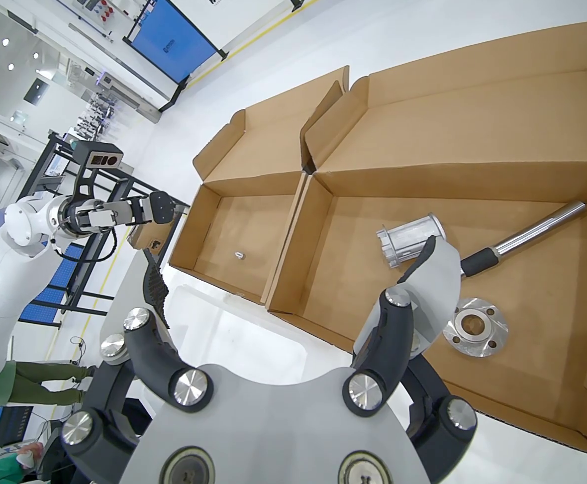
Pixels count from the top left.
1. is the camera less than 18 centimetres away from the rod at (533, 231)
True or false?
false
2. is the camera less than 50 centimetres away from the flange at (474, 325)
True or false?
true
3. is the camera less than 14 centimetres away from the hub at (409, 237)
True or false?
false
